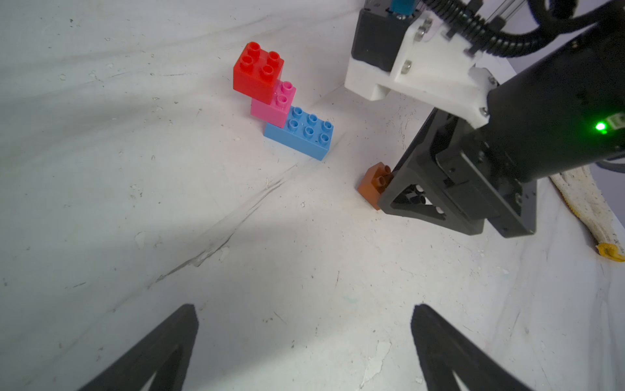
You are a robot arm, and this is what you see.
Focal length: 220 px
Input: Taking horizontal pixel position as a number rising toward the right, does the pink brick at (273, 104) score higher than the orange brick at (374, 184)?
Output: No
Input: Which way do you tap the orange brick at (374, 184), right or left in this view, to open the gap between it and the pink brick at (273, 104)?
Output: Right
